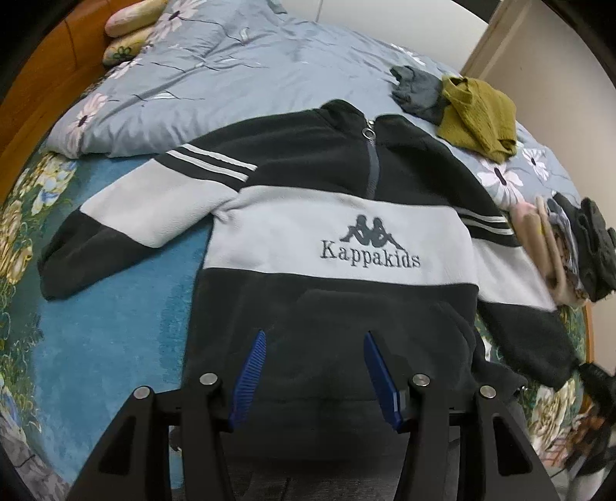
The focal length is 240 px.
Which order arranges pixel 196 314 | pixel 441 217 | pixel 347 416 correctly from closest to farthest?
pixel 347 416
pixel 196 314
pixel 441 217

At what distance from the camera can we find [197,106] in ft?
0.935

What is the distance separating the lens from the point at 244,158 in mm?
276

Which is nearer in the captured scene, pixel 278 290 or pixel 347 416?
pixel 347 416

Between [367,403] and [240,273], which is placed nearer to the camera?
[367,403]

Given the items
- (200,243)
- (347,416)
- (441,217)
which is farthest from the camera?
(441,217)

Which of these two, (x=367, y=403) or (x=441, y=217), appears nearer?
(x=367, y=403)

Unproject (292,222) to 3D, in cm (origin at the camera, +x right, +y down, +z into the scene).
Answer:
(-2.3, -5.8, 28.1)

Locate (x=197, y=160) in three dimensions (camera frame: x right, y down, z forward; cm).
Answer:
(-15.2, -14.7, 26.6)

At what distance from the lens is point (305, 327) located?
20.5 centimetres

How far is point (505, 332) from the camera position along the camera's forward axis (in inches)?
10.97

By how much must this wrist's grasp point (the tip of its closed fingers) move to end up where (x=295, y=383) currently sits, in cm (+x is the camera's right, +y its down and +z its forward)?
(-1.1, 5.1, 3.4)

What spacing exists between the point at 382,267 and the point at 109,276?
35.2 centimetres

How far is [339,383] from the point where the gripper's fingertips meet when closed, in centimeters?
6.4

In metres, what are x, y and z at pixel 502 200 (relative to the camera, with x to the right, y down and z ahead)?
(0.422, -0.154, 0.378)

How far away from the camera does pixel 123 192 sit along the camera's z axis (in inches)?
9.59

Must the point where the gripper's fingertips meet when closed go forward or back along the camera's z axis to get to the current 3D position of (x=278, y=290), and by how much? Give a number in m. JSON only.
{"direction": "forward", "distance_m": 0.109}

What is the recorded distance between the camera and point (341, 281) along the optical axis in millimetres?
259

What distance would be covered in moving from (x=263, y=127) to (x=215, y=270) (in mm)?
208

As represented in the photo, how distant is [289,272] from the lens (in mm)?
254

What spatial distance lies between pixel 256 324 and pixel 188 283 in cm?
10.0

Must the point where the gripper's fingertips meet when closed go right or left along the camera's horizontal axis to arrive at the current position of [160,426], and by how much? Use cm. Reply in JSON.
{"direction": "left", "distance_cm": 5.1}

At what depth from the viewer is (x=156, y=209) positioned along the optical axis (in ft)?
0.799

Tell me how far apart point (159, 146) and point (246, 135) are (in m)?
0.149

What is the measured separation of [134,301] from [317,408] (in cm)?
23.6

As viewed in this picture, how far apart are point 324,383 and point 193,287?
0.573 ft

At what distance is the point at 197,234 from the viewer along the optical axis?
267 millimetres
